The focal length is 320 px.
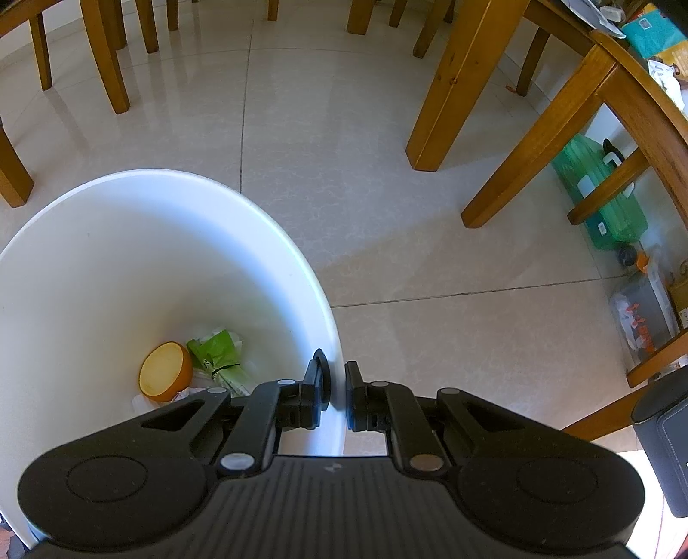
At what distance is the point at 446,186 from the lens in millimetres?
579

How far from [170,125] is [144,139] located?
0.064 m

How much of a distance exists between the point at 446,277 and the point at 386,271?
103mm

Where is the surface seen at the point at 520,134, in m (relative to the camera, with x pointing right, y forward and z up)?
(0.548, 0.737, 0.459)

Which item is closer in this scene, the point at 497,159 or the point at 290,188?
the point at 290,188

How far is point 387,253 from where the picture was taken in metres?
0.495

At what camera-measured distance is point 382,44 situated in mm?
830

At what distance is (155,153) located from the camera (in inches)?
20.19

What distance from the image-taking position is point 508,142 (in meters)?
0.703

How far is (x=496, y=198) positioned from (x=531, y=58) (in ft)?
2.800

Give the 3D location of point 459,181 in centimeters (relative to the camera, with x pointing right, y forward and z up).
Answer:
(25.8, 59.3, 22.4)

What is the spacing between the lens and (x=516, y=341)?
0.471 meters

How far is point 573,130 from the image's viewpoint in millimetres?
294

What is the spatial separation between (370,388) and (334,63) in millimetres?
907

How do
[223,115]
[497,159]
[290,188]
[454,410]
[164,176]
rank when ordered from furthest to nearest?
[497,159]
[223,115]
[290,188]
[164,176]
[454,410]

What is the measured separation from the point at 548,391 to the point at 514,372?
9.1cm

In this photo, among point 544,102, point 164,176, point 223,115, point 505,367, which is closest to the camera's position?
point 164,176

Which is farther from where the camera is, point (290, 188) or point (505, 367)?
point (290, 188)

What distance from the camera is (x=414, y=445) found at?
6.0 cm

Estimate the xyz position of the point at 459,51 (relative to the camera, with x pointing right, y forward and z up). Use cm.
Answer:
(18.9, 35.3, 36.2)

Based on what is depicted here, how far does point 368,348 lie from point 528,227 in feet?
1.485

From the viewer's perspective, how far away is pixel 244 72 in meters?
0.652

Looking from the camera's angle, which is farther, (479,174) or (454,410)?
(479,174)
